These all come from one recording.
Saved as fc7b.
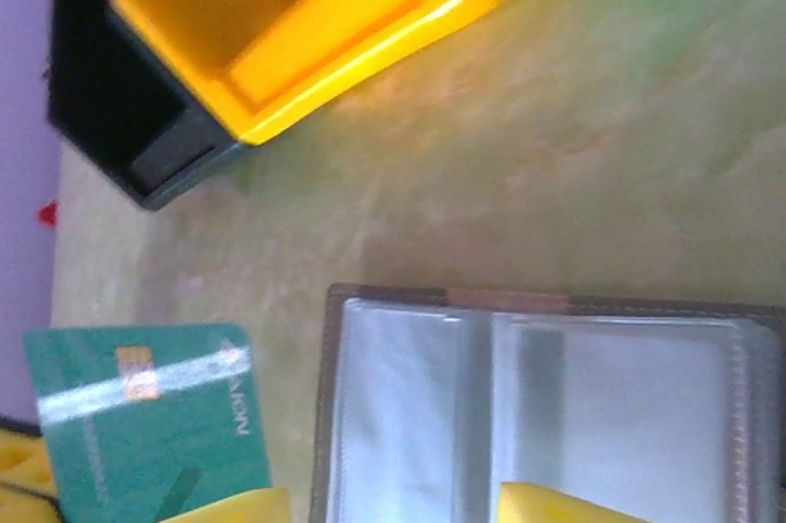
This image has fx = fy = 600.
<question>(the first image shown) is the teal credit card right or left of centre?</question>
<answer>left</answer>
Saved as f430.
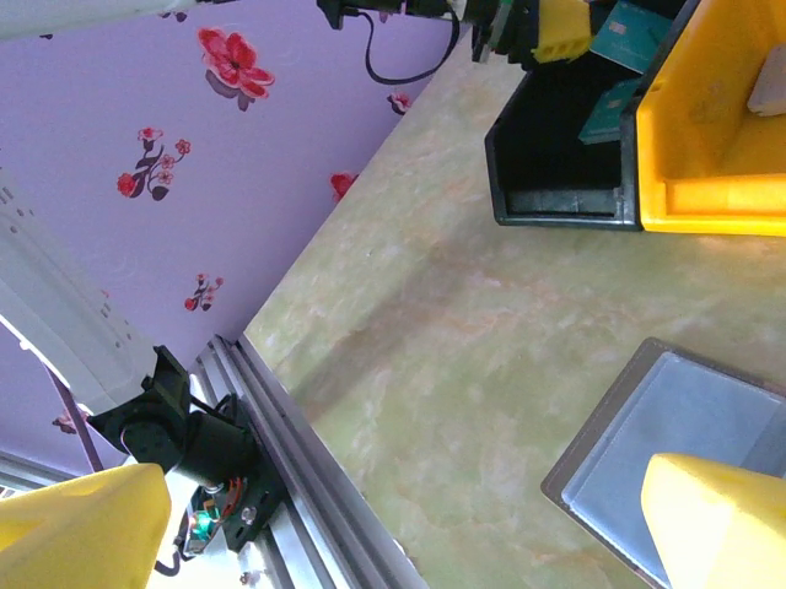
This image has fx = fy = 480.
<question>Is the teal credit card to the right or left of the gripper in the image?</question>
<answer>right</answer>
